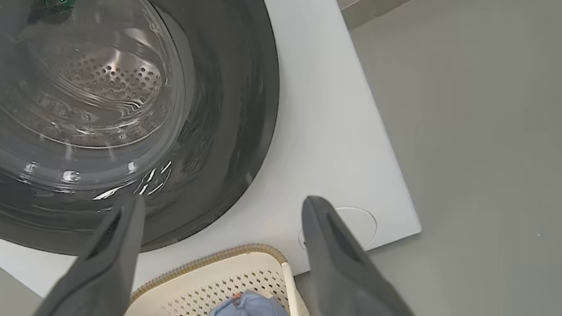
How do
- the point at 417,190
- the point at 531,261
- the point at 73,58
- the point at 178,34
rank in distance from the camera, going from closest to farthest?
the point at 178,34 → the point at 73,58 → the point at 531,261 → the point at 417,190

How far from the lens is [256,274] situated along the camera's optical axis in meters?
0.576

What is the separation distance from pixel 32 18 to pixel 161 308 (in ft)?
1.440

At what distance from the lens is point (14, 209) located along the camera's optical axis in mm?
451

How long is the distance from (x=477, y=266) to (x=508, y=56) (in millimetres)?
452

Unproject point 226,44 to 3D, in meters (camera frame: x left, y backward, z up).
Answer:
(0.048, -0.351, 0.100)

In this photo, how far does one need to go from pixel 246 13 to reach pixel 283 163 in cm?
20.8

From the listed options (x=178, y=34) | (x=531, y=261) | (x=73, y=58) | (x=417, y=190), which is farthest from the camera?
(x=417, y=190)

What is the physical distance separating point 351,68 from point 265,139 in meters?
0.114

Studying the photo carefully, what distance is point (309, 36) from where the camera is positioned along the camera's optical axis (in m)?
0.402

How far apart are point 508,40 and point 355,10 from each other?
0.398m

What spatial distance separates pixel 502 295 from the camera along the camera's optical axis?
52.1 cm

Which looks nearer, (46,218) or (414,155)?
(46,218)

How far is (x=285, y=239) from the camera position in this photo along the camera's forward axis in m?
0.574

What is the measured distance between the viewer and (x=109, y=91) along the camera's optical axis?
45.8 cm

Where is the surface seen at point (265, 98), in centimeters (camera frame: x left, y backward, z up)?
(1.5, -38.4, 5.6)

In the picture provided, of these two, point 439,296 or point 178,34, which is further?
point 439,296

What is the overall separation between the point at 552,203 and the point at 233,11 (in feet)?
1.601

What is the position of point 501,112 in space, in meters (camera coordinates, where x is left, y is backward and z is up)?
(-0.353, -0.724, 0.075)

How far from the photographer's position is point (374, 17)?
1149 mm

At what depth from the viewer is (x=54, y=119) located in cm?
47.3

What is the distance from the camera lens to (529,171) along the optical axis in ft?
2.057

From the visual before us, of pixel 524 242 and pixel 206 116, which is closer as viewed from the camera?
pixel 206 116
